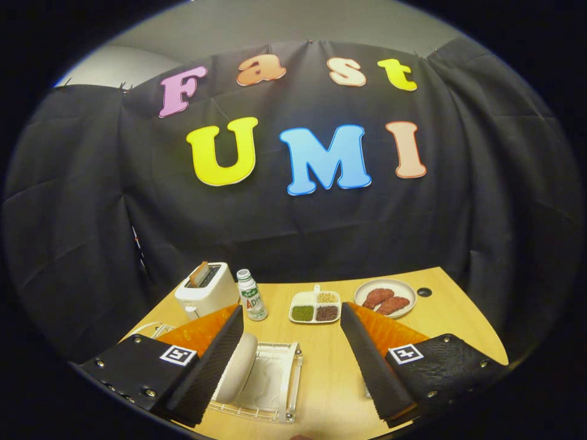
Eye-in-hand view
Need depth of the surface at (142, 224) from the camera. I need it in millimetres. About 750 millimetres.
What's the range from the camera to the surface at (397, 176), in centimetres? It's about 75.7 centimetres away.
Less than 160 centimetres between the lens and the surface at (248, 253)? Yes
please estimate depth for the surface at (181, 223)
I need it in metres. That's 0.787 metres.
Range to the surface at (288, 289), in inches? It's about 27.4 inches away.
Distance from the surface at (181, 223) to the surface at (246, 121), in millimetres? ~568 millimetres
